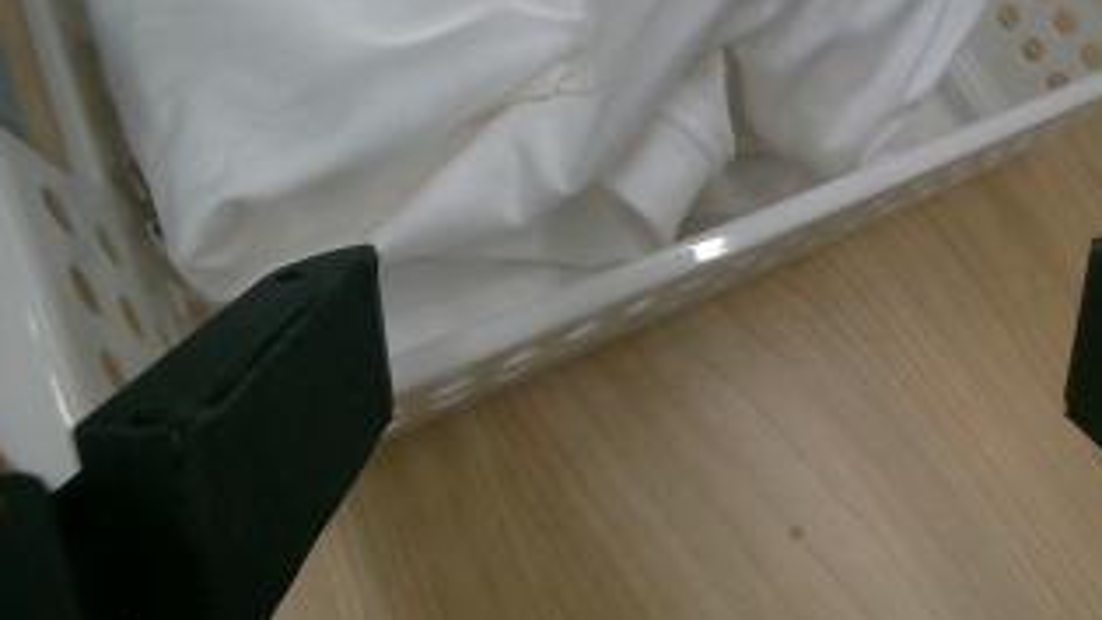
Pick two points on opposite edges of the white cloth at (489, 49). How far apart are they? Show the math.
Real size: about 17.3 cm
Endpoints: (103, 49), (953, 49)
Apparent size = 953 - 103 = 850 px
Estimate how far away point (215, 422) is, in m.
0.053
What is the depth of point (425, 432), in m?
0.188
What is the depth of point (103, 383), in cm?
10.8
